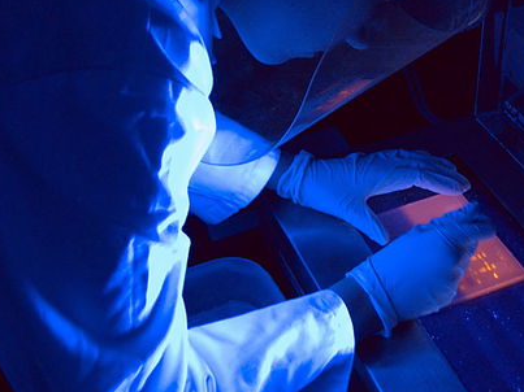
Query: In the real world, how wide is the latex glove near column 364, row 183?
Result: Somewhere near 8.0cm.
Query: which is nearer, the face shield or the latex glove near column 364, row 183
Result: Pretty sure it's the face shield.
